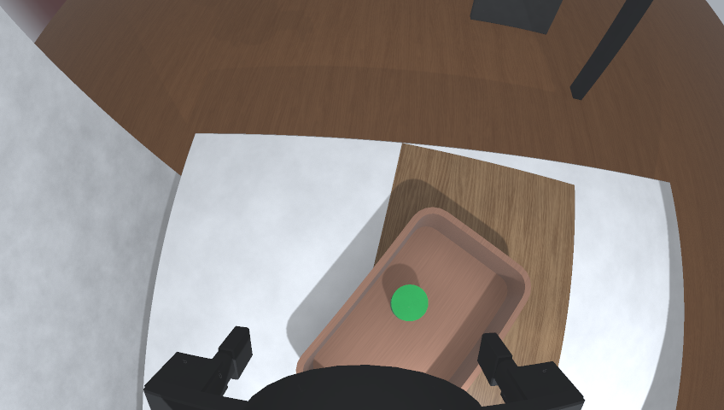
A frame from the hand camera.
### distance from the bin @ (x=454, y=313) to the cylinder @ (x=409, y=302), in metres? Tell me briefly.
About 0.063 metres apart.

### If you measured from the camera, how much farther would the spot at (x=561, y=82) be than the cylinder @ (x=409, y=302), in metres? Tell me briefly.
Just about 1.076 metres.

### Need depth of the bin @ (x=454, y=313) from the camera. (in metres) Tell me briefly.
Roughly 0.334 metres from the viewpoint.

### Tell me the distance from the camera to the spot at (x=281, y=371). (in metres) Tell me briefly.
0.324 metres, roughly.

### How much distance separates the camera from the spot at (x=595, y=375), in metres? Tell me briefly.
0.294 metres or so.

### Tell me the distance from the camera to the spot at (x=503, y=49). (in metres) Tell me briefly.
Roughly 1.466 metres from the viewpoint.

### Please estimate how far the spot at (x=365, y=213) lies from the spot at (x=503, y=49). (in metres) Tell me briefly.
Somewhere around 1.560 metres.

